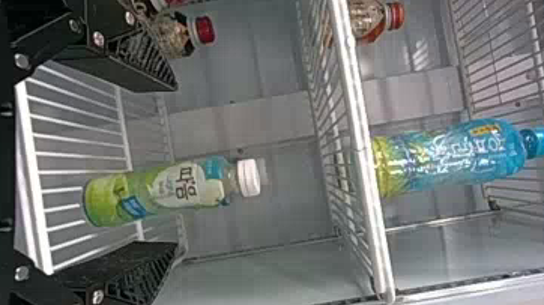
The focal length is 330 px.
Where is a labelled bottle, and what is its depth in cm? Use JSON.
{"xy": [125, 197], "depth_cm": 32.8}
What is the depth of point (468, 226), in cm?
52.6
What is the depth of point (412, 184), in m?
0.319
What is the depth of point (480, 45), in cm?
54.1
